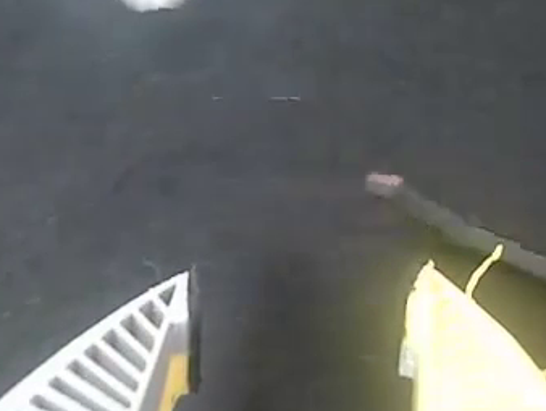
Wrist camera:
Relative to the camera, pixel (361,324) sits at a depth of 0.148 m.
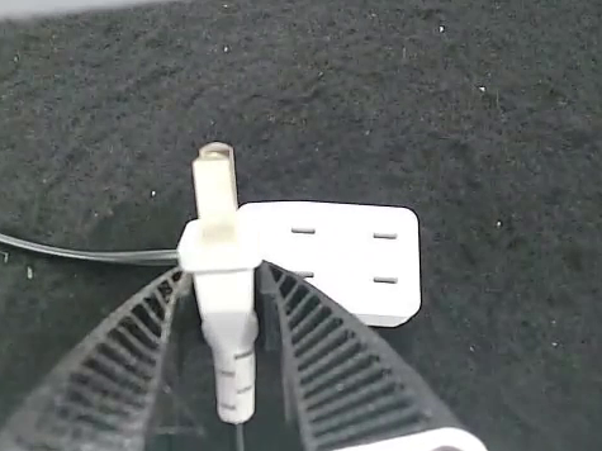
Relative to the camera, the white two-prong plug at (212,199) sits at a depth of 0.114 m.
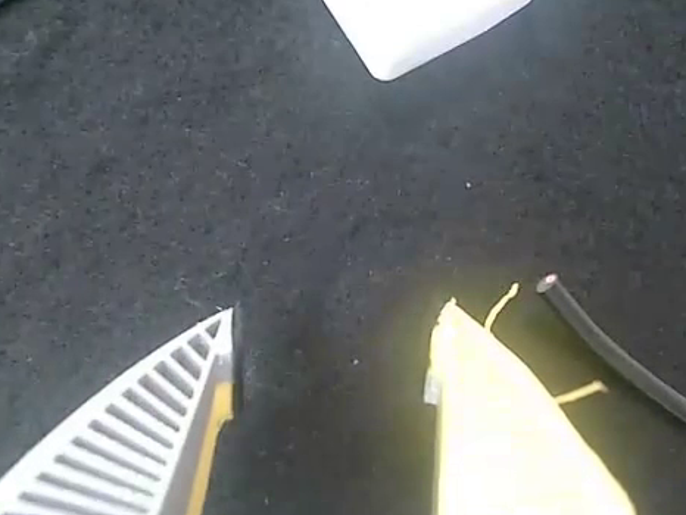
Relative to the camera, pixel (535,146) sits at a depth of 0.166 m.
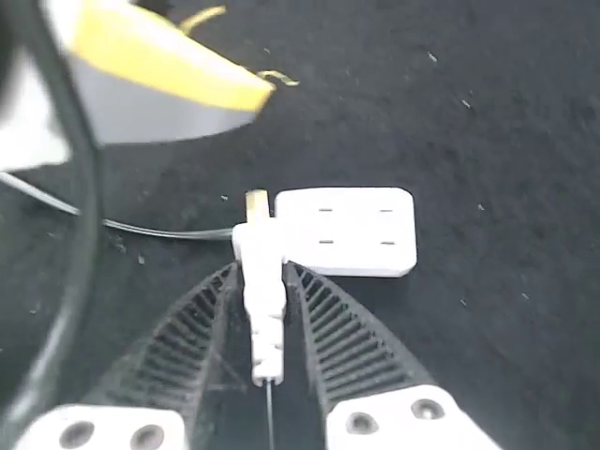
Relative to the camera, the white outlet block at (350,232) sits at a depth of 0.148 m.
